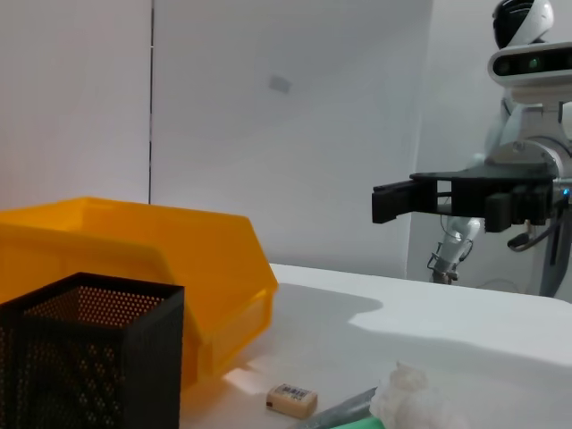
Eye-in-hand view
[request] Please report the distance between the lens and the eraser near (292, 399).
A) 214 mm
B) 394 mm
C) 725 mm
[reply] B
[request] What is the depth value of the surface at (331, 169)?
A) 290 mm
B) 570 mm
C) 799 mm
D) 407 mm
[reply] C
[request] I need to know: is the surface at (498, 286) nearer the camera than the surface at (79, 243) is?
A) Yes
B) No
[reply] B
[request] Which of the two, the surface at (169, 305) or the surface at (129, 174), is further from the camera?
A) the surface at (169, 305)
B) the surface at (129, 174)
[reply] B
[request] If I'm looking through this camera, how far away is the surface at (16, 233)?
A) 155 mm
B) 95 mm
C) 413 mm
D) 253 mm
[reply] C
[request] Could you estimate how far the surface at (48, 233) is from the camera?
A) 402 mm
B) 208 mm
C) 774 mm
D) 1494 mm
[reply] A
